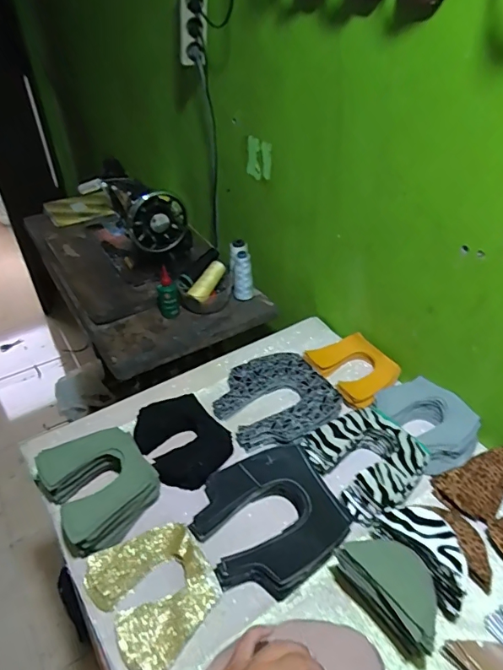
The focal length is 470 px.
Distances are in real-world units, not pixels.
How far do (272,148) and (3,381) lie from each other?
5.274 feet

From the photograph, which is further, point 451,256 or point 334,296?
point 334,296

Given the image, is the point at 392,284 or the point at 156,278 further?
the point at 156,278

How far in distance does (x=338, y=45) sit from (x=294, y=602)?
76.0 cm

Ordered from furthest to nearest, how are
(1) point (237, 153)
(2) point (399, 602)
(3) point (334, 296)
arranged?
(1) point (237, 153)
(3) point (334, 296)
(2) point (399, 602)

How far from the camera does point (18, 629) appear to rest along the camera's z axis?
1.234m

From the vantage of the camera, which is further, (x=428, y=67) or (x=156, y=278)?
(x=156, y=278)

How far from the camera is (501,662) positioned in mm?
496

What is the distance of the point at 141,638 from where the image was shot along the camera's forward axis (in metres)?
0.537

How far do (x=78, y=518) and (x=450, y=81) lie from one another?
0.709m

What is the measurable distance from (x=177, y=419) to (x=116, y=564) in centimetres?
22.9

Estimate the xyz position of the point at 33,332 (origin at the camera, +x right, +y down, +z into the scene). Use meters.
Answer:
(-1.063, -0.010, 2.295)

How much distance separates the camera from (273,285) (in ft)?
3.681

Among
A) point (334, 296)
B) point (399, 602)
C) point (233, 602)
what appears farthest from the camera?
point (334, 296)

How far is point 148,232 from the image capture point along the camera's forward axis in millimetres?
1026

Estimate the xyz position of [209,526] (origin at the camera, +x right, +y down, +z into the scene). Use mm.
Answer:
(-56, 257, 630)

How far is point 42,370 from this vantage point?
2.040 metres

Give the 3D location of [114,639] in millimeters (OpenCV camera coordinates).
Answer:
(-156, 347, 537)

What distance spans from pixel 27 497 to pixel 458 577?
1423 mm

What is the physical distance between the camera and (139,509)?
0.659 meters

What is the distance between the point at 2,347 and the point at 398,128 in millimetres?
2079

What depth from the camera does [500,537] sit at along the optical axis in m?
0.603

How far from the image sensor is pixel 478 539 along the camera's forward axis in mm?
600
